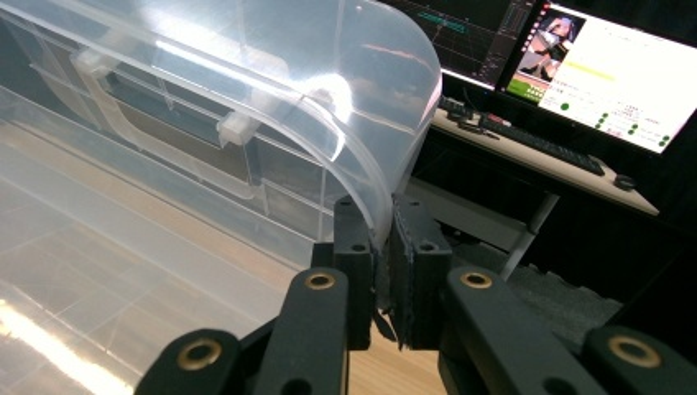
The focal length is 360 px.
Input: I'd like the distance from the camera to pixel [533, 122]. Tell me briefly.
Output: Relative to the camera, pixel [533, 122] sits at a depth of 57.6in.
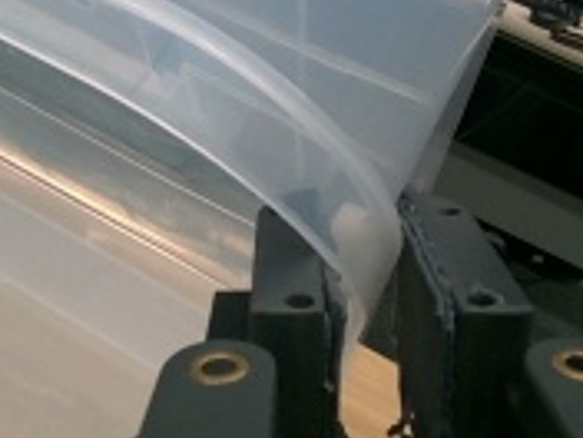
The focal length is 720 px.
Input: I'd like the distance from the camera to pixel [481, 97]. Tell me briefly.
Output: Relative to the camera, pixel [481, 97] sits at a depth of 71.8in.
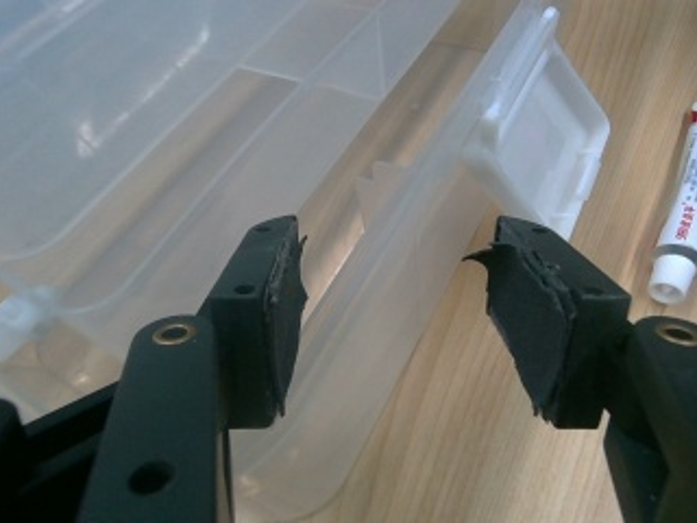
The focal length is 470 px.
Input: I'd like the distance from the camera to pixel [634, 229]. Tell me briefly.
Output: Relative to the camera, pixel [634, 229] sits at a depth of 8.7in.
